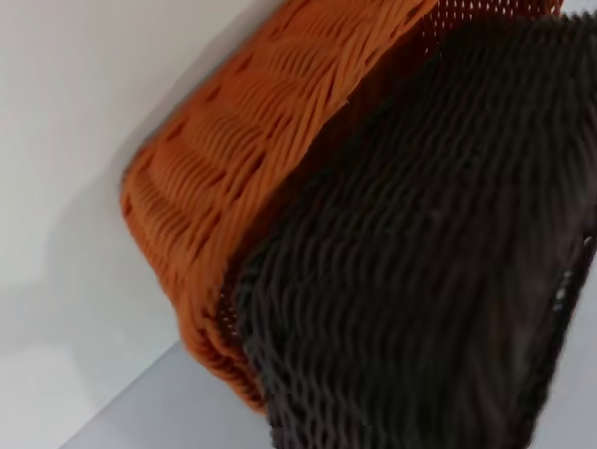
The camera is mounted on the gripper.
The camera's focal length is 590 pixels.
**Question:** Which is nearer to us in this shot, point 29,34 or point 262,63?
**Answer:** point 29,34

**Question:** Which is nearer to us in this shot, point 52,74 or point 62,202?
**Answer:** point 52,74

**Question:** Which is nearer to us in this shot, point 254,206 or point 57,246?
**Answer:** point 254,206

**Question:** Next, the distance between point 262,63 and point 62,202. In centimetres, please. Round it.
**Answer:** 11

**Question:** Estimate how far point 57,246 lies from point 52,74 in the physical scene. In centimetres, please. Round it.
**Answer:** 9

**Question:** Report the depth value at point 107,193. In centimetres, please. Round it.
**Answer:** 29

